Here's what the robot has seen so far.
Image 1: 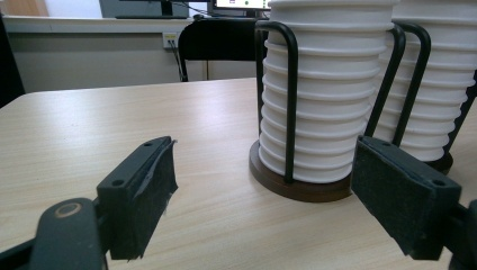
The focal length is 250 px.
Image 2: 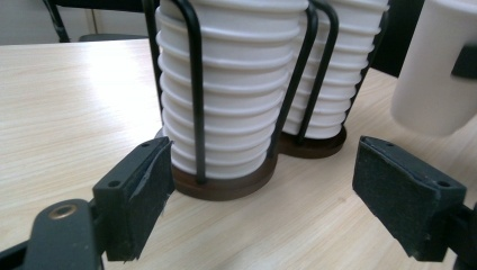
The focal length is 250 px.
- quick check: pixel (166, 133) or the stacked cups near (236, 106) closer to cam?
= stacked cups near (236, 106)
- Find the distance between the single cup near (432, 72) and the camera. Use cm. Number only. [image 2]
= 20.7
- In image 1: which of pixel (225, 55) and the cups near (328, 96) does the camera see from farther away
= pixel (225, 55)
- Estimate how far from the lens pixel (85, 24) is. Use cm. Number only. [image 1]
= 124.9
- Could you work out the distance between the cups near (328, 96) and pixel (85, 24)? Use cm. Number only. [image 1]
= 148.2
